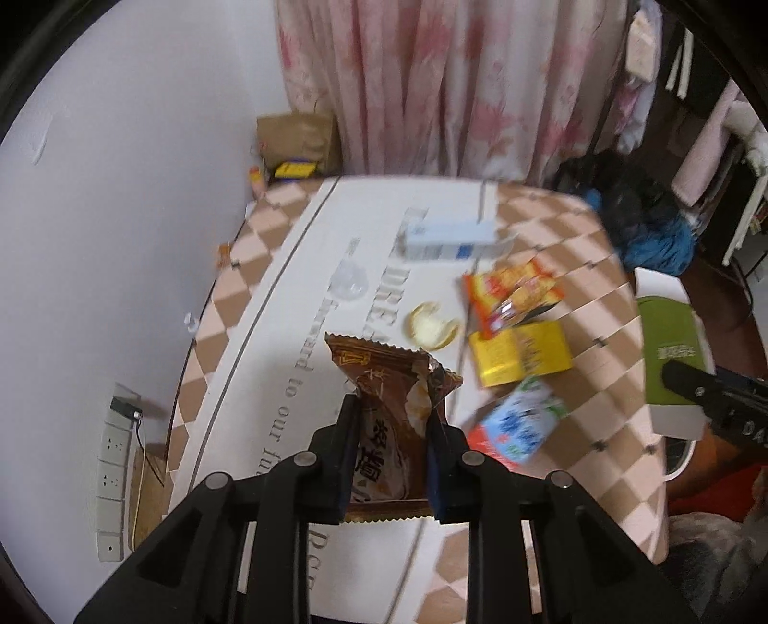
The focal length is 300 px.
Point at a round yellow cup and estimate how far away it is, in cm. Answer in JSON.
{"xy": [432, 325], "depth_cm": 30.2}
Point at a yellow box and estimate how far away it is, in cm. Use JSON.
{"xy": [521, 353], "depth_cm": 26.7}
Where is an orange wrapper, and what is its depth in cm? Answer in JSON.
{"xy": [511, 293], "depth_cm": 28.0}
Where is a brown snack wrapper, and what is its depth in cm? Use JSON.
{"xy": [389, 384], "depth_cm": 11.0}
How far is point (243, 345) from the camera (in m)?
0.303
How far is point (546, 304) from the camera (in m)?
0.284
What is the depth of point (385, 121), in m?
0.733
